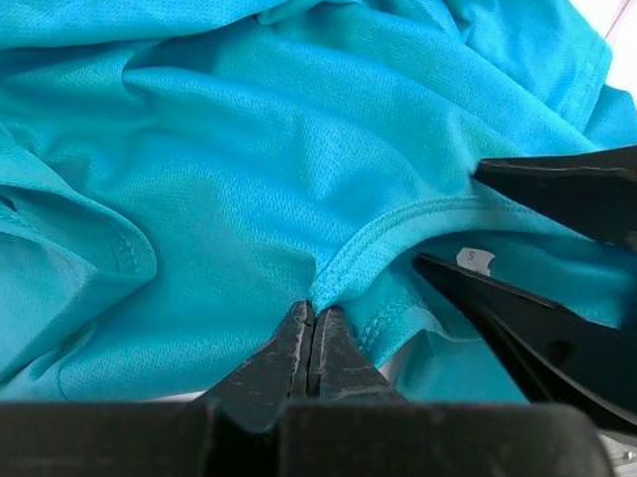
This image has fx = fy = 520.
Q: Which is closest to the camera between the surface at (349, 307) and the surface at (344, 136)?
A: surface at (349, 307)
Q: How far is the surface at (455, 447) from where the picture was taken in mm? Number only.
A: 32
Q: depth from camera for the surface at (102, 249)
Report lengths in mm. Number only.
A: 205
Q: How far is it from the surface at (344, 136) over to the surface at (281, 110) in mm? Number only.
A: 28
